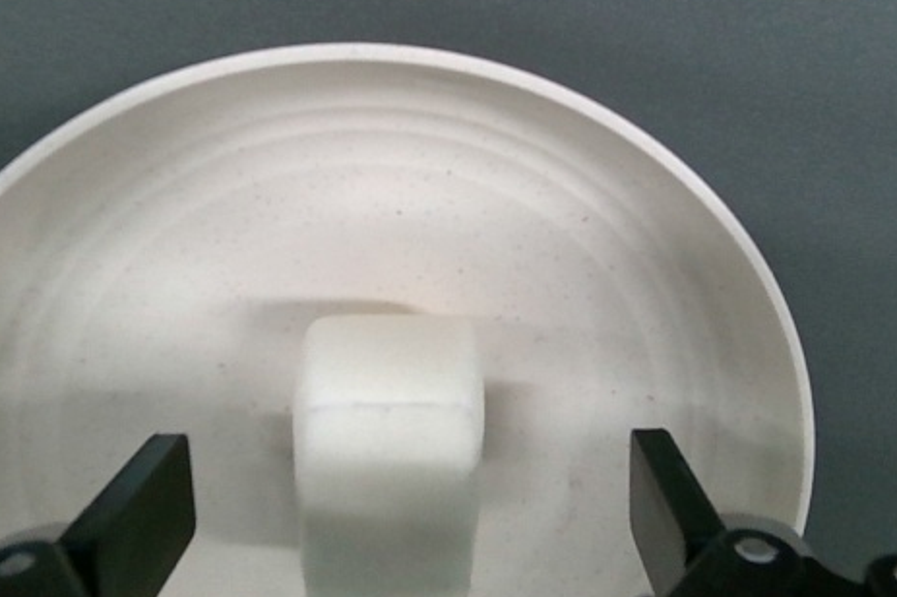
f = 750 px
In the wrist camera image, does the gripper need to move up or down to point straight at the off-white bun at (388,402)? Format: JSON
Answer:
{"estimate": "up"}
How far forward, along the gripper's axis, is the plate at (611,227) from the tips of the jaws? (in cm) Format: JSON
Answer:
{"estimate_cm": 1.0}
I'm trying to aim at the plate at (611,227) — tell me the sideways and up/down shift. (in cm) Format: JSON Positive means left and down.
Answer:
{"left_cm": -4.4, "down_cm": -5.5}
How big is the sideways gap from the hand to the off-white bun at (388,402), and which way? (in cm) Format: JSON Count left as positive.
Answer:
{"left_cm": 0.3}
